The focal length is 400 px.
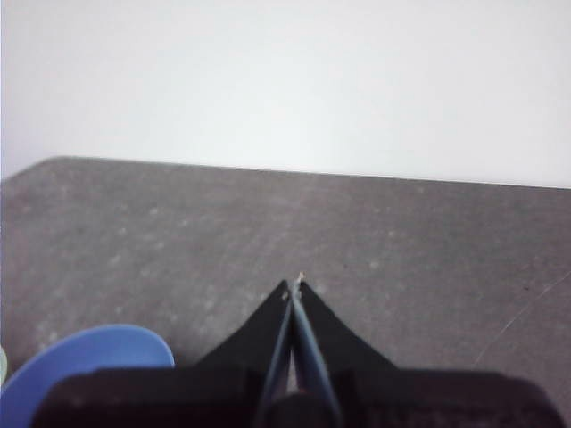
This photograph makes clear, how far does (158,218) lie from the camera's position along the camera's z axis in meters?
0.706

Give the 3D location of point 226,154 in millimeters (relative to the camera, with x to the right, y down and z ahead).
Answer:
(-143, -125, 865)

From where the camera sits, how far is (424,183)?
756 millimetres

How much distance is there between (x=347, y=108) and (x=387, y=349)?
18.11 inches

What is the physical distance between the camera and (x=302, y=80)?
739mm

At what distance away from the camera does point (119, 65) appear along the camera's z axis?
82.1cm

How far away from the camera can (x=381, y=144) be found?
760mm

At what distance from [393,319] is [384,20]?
47.2 centimetres

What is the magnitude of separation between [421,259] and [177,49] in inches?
23.21

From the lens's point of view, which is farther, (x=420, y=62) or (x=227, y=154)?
(x=227, y=154)

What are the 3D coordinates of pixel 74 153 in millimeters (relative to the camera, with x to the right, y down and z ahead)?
(-525, -142, 974)

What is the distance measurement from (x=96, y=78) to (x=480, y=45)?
73.9 centimetres

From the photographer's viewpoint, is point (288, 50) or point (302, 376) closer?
point (302, 376)

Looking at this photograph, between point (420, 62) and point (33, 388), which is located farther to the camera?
point (420, 62)

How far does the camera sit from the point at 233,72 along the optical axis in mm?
767

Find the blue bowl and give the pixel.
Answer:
(85,370)

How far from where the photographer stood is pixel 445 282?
0.519 metres

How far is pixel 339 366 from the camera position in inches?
3.11
